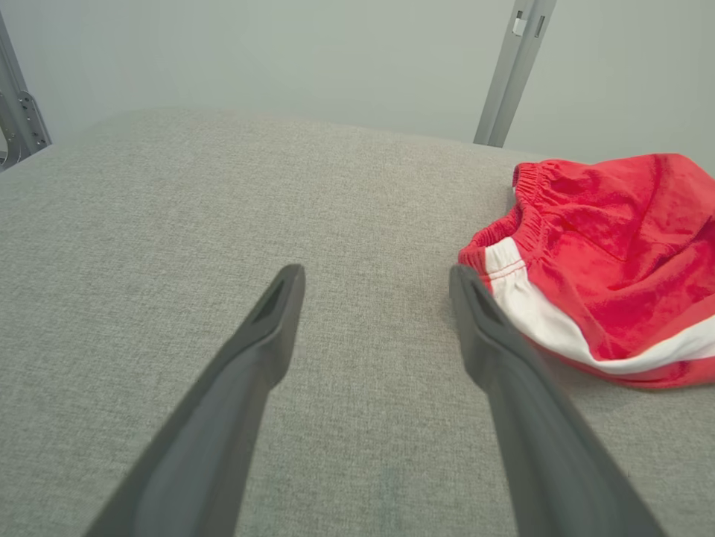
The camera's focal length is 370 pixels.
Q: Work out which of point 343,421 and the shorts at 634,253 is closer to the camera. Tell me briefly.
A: Going with point 343,421.
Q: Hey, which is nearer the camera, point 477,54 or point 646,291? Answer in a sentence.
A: Point 646,291 is in front.
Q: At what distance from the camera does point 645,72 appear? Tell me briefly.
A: Depth: 25.6 in.
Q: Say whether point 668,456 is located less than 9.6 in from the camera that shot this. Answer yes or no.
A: Yes.
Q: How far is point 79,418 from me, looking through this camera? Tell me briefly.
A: Somewhere near 6.1 in.
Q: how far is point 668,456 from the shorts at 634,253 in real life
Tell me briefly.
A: Straight line: 5.3 in.
